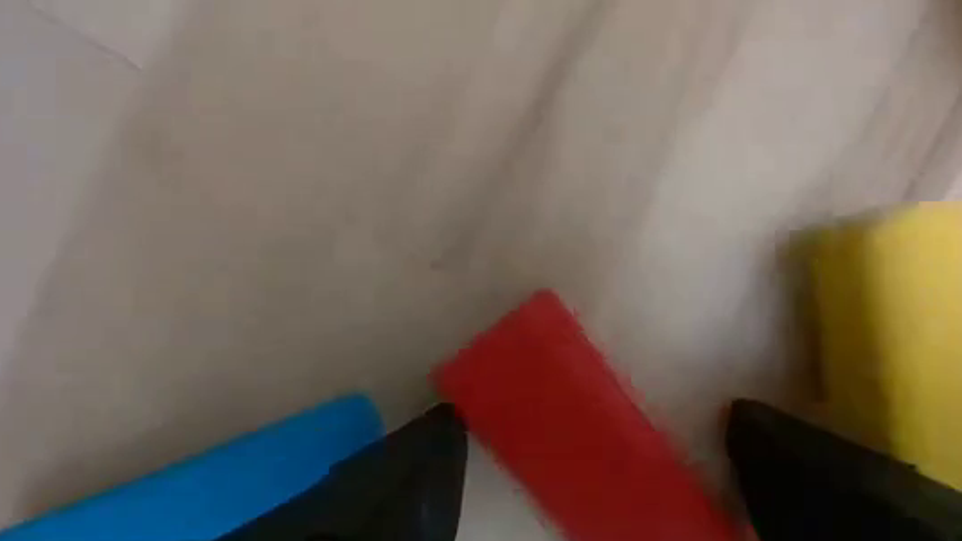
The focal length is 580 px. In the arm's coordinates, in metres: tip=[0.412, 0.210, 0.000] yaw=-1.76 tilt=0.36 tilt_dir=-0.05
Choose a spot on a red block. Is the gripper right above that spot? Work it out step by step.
Red block: pixel (534, 389)
Spot straight below the gripper: (602, 425)
Error right in the picture ≈ -0.012 m
Error up in the picture ≈ 0.008 m
Picture right, in the arm's axes = (cos(yaw), sin(yaw)) = (cos(-1.76), sin(-1.76)) = (-0.188, -0.982)
Picture up, in the arm's axes = (-sin(yaw), cos(yaw)) = (0.982, -0.188)
Move = error right · picture right + error up · picture up = -0.012 · (-0.188, -0.982) + 0.008 · (0.982, -0.188) = (0.010, 0.010) m
Target = tip + move = (0.412, 0.210) + (0.010, 0.010) = (0.422, 0.220) m
Distance to move = √(0.010² + 0.010²) = 0.014 m
Lined up (within 0.02 m)? 0.014 < 0.02, so yes
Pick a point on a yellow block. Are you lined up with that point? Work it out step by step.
Yellow block: pixel (901, 266)
Spot straight below the gripper: (602, 425)
Error right in the picture ≈ 0.044 m
Error up in the picture ≈ 0.028 m
Picture right, in the arm's axes = (cos(yaw), sin(yaw)) = (cos(-1.76), sin(-1.76)) = (-0.188, -0.982)
Picture up, in the arm's axes = (-sin(yaw), cos(yaw)) = (0.982, -0.188)
Move = error right · picture right + error up · picture up = 0.044 · (-0.188, -0.982) + 0.028 · (0.982, -0.188) = (0.019, -0.048) m
Target = tip + move = (0.412, 0.210) + (0.019, -0.048) = (0.431, 0.162) m
Distance to move = √(0.019² + (-0.048)²) = 0.052 m
Lined up (within 0.02 m)? 0.052 ≥ 0.02, so no
